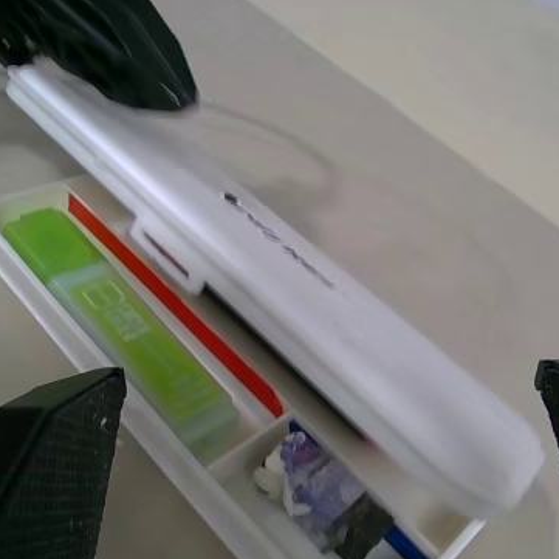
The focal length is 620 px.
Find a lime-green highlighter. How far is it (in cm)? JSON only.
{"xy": [188, 397], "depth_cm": 17.8}
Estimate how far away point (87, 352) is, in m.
0.188
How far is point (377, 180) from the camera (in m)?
0.307
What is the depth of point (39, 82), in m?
0.208
